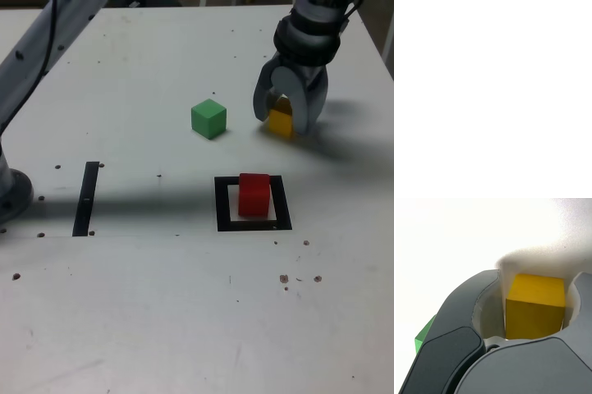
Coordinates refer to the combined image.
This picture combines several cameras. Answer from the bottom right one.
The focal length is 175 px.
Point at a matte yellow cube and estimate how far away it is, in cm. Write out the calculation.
Pixel: (535, 305)
Endpoints: (505, 306), (565, 306)
Span in pixels = 565 - 505 = 60 px
Physical span ≈ 3.9 cm
Distance = focal length × physical span / span in pixels = 175 × 3.9 / 60 = 11.4 cm
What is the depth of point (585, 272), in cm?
13.6
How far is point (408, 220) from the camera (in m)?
0.152
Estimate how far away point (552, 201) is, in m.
0.117
